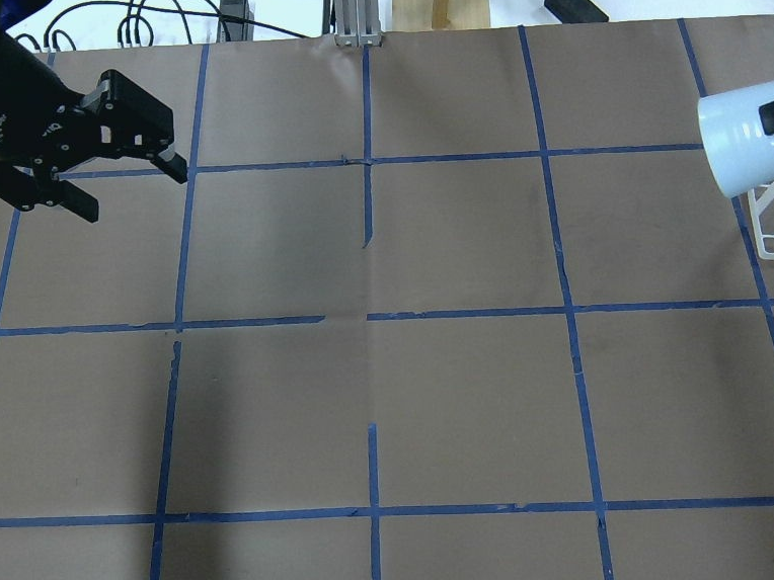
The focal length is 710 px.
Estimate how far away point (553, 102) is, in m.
1.002
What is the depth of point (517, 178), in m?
0.952
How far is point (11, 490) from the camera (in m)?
0.818
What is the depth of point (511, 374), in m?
0.845
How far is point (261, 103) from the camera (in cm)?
103.6
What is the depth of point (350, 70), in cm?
104.5
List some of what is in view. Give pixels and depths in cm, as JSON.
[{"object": "black power adapter", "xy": [562, 0], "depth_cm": 115.7}, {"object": "wooden stand base", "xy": [443, 6], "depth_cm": 114.4}, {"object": "aluminium frame post", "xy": [358, 23], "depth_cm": 102.8}]
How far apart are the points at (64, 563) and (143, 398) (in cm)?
20.2
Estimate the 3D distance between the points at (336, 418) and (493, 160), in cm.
42.2
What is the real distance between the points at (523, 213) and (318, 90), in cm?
35.2
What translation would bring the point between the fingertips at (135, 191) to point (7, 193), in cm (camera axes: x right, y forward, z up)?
-8.5, -3.8, -0.9
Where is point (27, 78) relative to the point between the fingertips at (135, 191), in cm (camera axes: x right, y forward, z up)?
-2.6, -13.3, 4.5
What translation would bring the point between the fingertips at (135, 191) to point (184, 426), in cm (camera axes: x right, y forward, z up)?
-2.2, 26.2, -22.8
